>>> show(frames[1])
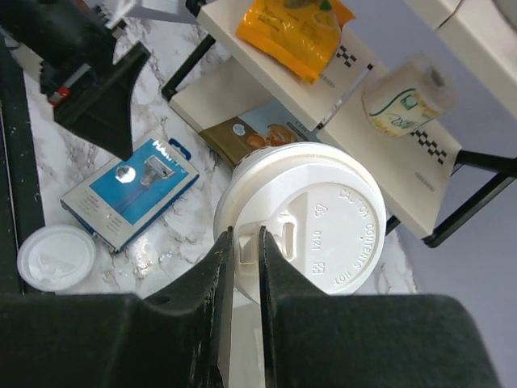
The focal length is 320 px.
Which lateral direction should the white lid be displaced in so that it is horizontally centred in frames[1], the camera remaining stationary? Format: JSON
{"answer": "right"}
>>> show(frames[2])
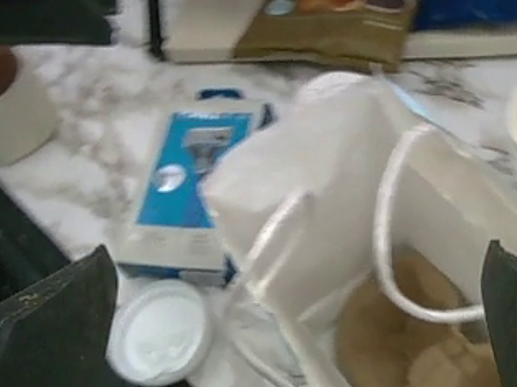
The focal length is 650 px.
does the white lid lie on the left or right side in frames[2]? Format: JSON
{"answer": "left"}
